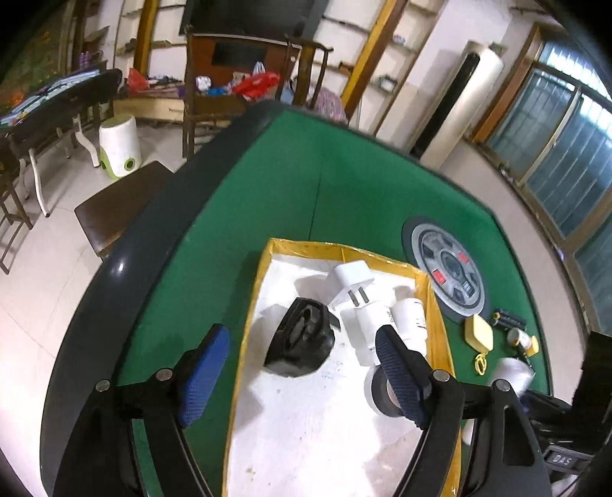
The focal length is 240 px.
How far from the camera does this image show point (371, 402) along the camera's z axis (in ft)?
0.587

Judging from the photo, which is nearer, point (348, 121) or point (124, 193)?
point (124, 193)

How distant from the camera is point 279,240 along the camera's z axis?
0.215 meters

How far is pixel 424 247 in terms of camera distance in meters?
0.346

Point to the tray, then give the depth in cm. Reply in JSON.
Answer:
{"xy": [344, 252], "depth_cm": 22.0}

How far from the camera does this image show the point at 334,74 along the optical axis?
156.6cm

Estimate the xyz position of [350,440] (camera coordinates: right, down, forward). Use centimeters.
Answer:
(4.1, 14.9, 15.3)

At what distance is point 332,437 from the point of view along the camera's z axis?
0.499ft

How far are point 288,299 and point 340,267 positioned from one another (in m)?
0.056

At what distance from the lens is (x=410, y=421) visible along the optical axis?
17.4 centimetres

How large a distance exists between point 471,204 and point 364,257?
63.9 centimetres

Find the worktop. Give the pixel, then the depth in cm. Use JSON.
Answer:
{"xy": [344, 184], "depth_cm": 37.8}

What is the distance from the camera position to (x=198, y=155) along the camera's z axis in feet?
1.003

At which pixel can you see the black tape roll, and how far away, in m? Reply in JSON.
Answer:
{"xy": [377, 394], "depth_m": 0.179}

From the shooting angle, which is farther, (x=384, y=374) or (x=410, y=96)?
(x=410, y=96)

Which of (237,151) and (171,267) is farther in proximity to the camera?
(237,151)

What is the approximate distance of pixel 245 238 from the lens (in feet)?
0.809

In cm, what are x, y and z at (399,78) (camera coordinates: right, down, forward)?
(83.4, -158.4, 141.2)

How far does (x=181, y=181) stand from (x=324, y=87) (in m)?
1.942

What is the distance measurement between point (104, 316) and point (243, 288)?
0.134 metres
